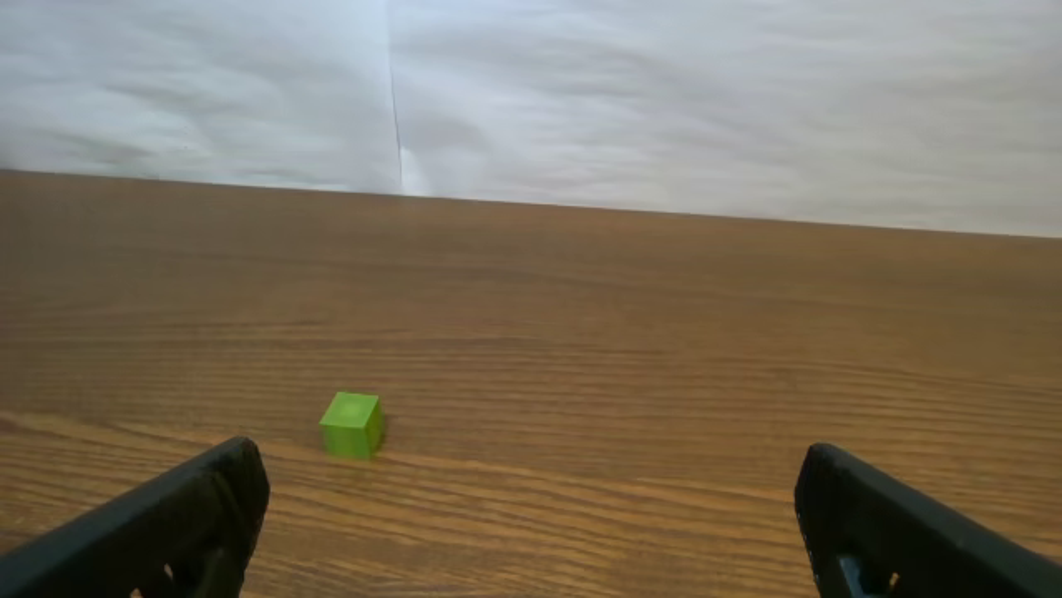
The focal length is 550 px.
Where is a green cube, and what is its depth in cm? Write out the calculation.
Position in the image: (352, 422)
Edges: (320, 422), (382, 428)
Span in the image = √((382 - 320)² + (428 - 422)²) = 62 px
Real span ≈ 3.4 cm
Distance from the camera = focal length × real span / span in the image = 550 × 3.4 / 62 = 30.2 cm
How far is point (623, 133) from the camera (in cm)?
59.3
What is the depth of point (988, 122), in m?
0.542
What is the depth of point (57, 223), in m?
0.577
